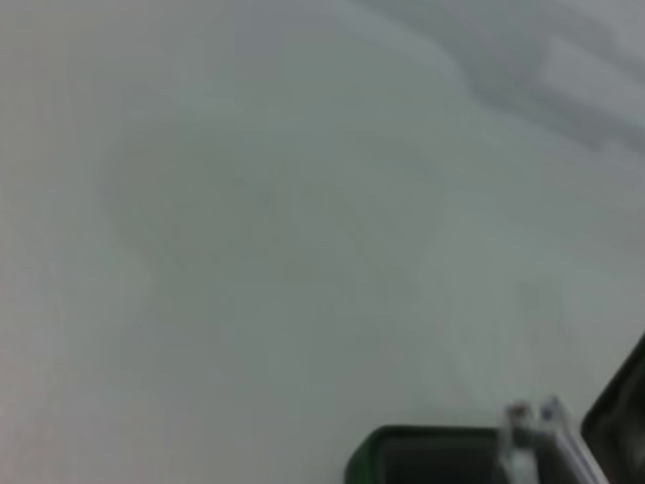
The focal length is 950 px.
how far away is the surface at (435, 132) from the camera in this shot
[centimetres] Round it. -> Its depth is about 34 cm.
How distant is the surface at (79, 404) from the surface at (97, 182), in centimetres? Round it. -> I get 7 cm.
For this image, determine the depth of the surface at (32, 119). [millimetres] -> About 272 mm.
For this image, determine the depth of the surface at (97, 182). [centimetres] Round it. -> The camera is 27 cm from the surface at (97, 182).
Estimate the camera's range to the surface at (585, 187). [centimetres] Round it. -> Around 35 cm.
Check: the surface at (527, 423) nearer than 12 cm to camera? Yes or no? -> No
